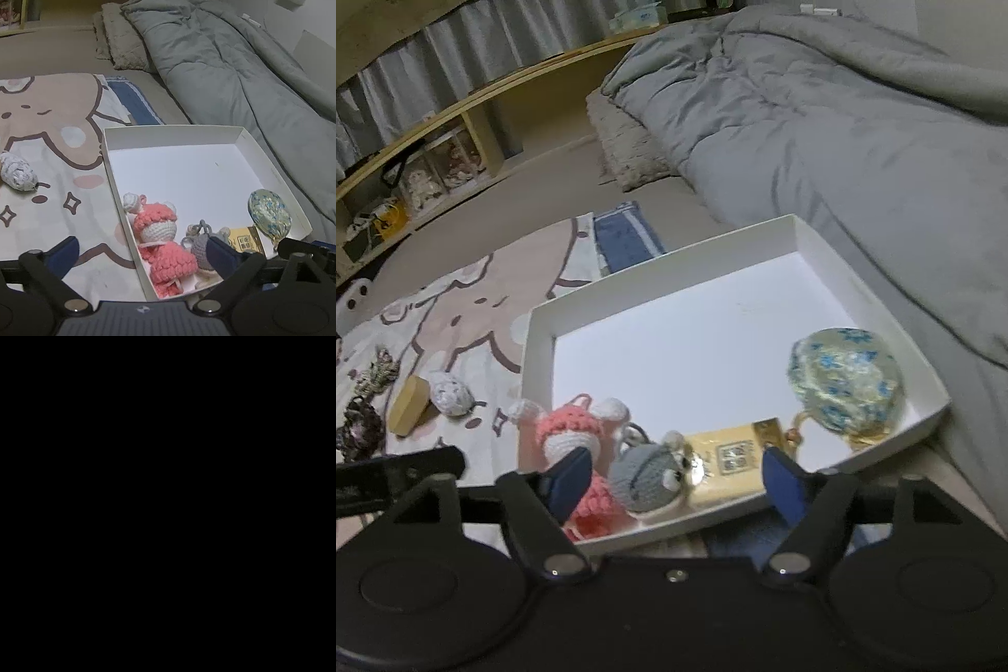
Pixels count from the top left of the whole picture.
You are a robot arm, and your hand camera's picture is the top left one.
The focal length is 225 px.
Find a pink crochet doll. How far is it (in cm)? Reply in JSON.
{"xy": [161, 239], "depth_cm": 26.4}
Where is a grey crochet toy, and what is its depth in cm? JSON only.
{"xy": [199, 248], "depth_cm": 26.2}
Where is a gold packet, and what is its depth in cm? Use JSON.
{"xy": [247, 239], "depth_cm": 30.3}
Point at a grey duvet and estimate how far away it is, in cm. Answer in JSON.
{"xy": [248, 67], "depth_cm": 53.8}
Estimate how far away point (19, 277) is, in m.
0.08
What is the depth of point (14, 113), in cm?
40.4
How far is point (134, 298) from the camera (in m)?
0.25
